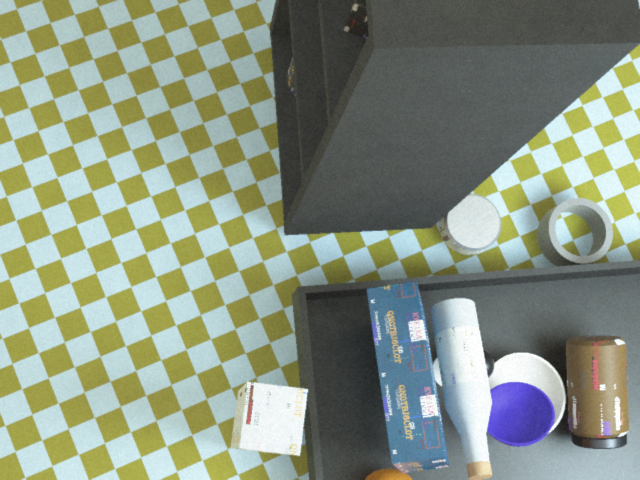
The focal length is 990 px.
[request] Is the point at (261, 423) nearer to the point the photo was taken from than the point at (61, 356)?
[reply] Yes.
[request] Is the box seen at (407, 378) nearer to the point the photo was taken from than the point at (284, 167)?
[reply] Yes.
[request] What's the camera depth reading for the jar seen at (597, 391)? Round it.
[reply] 1.3 meters.
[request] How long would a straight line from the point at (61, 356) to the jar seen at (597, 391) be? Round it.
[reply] 0.7 meters.
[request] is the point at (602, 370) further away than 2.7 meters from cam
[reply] No.
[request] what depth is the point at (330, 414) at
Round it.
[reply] 1.4 meters.
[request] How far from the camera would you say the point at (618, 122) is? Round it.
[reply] 1.5 meters.
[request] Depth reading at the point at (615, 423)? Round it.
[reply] 1.3 meters.
